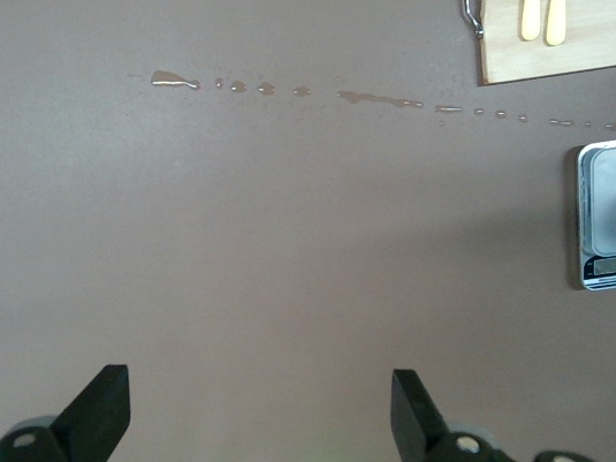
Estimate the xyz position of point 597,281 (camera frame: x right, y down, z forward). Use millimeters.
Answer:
(400, 70, 632)

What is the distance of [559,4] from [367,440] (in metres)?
0.653

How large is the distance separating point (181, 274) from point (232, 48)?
313 millimetres

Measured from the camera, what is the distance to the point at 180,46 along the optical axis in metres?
0.565

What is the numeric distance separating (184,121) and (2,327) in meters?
0.404

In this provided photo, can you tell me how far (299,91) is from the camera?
58.3 centimetres

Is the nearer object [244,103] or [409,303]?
[244,103]

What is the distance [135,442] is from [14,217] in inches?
14.98

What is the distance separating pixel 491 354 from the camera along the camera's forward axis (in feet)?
2.196

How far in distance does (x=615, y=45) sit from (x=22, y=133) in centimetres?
78.0

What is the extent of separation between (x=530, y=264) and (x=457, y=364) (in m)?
0.179

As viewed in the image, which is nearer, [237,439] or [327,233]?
[327,233]

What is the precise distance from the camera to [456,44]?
0.579m

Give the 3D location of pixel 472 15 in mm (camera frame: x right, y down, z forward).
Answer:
(209, -273, 568)

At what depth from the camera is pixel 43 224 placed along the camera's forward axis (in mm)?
602

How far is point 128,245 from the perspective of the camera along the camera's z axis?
0.614 m

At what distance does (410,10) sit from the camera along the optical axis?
0.568m

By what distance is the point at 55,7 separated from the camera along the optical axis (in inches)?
21.56

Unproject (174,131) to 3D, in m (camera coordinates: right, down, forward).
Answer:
(-0.179, -0.132, 0.586)

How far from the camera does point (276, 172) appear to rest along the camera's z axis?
60.3 centimetres

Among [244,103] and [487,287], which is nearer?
[244,103]
